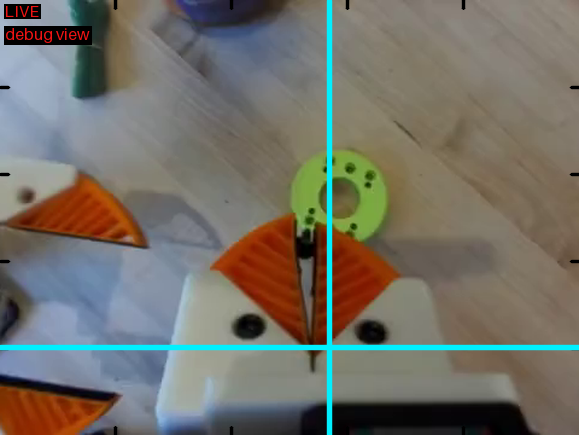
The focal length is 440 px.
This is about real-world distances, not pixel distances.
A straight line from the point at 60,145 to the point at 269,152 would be 8 inches long.
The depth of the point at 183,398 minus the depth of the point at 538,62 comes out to -12 inches.
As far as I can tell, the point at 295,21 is 17 inches from the camera.
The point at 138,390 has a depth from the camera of 17 inches.
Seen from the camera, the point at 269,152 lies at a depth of 17 inches.
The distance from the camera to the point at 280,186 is 17 inches.
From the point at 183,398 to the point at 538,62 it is 17 inches.
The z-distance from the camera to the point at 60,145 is 17 inches.
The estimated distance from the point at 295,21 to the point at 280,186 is 6 inches.
